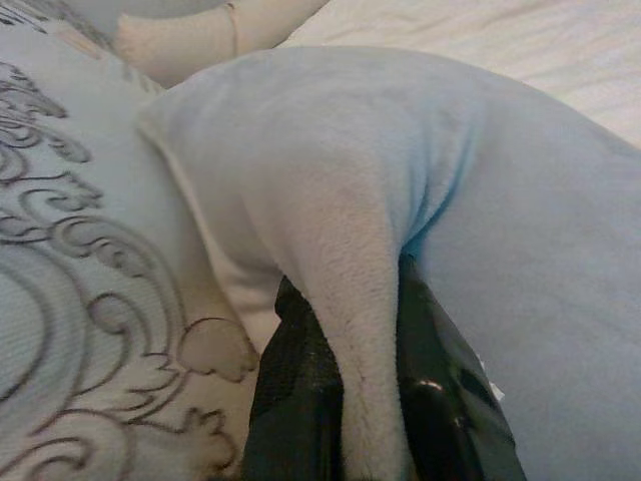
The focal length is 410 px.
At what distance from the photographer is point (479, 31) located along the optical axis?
583mm

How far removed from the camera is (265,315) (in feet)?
0.406

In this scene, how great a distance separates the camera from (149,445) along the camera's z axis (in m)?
0.099

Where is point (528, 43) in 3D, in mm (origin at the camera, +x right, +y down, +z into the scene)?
(261, -252, 510)

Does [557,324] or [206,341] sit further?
[206,341]

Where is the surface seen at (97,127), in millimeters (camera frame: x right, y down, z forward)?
(-115, -60, 210)

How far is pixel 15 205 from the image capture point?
0.125 m

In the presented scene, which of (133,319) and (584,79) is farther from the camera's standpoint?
(584,79)

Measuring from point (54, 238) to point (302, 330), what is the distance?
0.333ft

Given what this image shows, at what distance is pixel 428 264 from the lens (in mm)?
103

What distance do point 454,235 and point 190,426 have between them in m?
0.085

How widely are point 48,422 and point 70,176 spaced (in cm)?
9.7

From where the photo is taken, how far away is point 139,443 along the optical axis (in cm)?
9.9

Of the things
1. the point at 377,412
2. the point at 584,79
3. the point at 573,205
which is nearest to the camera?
the point at 377,412

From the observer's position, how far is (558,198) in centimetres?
11.9

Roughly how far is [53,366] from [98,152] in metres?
0.118

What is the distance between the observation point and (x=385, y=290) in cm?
6.4

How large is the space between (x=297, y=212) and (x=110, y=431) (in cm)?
7.1

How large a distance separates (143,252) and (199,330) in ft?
0.114

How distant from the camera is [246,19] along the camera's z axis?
0.916 meters

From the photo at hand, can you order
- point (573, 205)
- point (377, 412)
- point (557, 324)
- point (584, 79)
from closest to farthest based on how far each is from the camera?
point (377, 412) < point (557, 324) < point (573, 205) < point (584, 79)

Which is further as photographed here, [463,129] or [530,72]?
[530,72]

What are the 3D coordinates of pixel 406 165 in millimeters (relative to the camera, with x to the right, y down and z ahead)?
(19, -17, 90)
